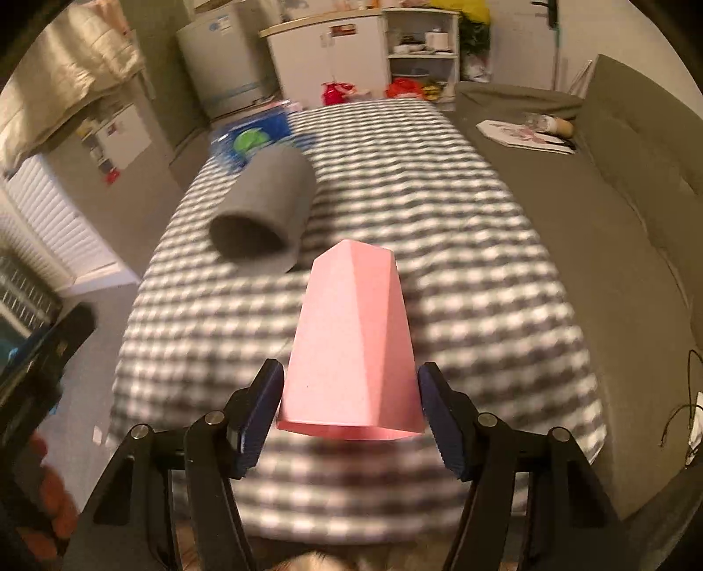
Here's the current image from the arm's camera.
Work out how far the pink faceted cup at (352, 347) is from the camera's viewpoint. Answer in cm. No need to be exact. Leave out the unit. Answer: 10
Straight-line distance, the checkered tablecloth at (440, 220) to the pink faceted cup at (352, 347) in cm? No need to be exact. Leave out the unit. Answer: 16
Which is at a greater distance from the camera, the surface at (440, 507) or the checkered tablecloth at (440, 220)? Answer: checkered tablecloth at (440, 220)
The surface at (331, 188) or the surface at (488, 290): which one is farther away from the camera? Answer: surface at (331, 188)
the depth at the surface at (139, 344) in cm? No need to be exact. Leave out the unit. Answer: 19
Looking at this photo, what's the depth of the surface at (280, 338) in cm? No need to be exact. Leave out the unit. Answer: 18
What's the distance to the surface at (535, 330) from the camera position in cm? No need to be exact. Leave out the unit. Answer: 15
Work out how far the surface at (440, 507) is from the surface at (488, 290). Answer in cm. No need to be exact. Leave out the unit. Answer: 14
